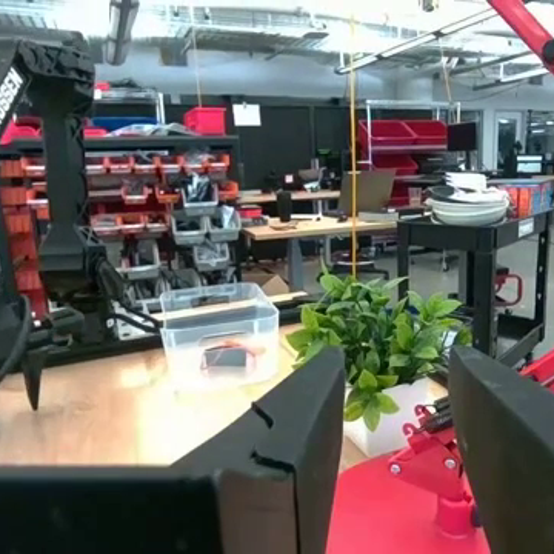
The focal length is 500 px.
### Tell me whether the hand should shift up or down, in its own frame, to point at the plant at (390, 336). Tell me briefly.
Move the gripper down.

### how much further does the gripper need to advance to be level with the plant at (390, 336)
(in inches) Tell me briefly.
About 10.3 inches.

